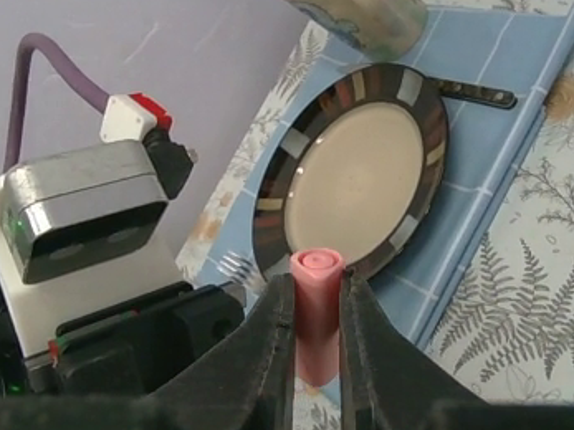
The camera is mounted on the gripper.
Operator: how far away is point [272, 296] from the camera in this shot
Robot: About 0.128 metres from the camera.
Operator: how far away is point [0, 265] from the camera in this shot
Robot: About 0.207 metres from the camera.
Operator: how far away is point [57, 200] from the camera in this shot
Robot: About 0.184 metres from the camera.
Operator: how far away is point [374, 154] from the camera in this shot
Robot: About 0.560 metres from the camera.
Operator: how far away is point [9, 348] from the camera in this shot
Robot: About 0.275 metres from the camera.
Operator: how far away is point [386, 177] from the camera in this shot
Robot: About 0.538 metres from the camera.
